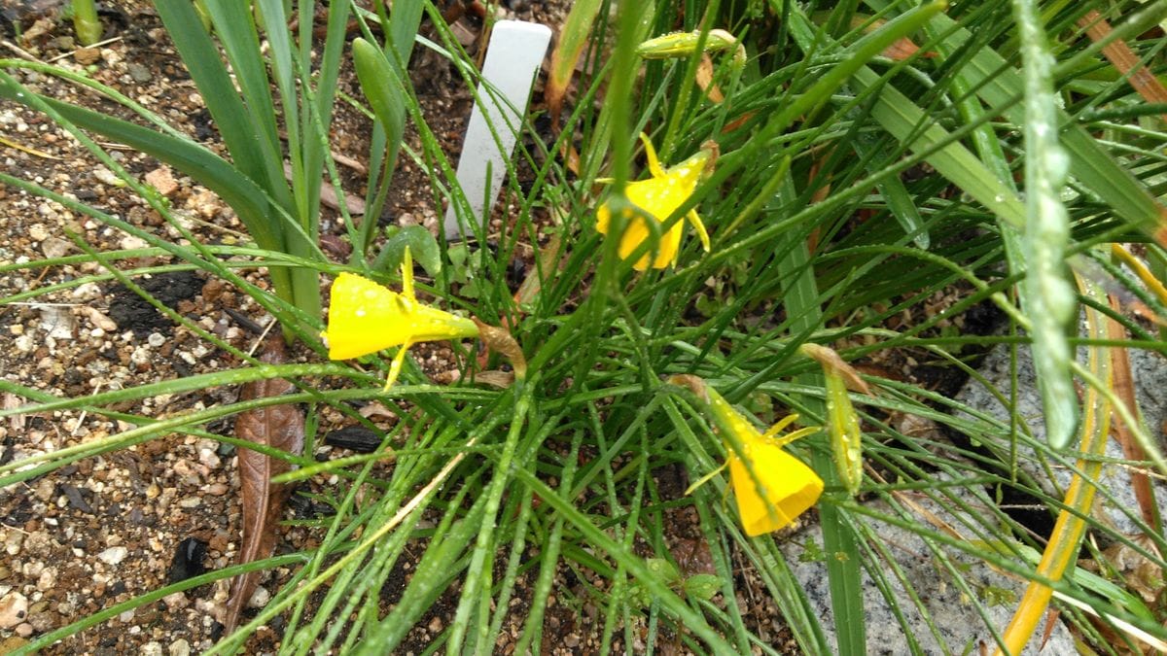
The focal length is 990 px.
* **the yellow daffodil flower at pixel (760,465) range from camera:** 19.7 centimeters.
* **the brown dried leaf at pixel (263,473) range from camera:** 28.6 centimeters.
* **the spot at (158,78) range from camera:** 35.4 centimeters.
* **the spot at (88,505) range from camera:** 27.6 centimeters.
* **the broad green leaf blade at pixel (383,109) range from camera:** 25.8 centimeters.
* **the spot at (370,312) range from camera:** 19.5 centimeters.
* **estimated depth of the spot at (278,506):** 28.6 centimeters.
